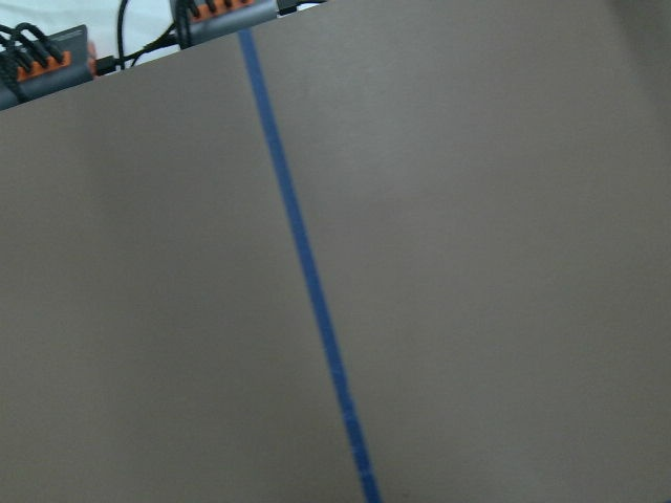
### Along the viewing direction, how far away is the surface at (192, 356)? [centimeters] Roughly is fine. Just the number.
33

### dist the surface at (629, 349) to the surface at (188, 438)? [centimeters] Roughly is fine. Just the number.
30

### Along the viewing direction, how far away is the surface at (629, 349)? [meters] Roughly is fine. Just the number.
0.32

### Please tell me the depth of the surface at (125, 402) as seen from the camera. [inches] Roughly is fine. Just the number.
13

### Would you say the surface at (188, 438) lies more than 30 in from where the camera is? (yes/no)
No

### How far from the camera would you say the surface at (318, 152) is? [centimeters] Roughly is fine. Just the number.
34

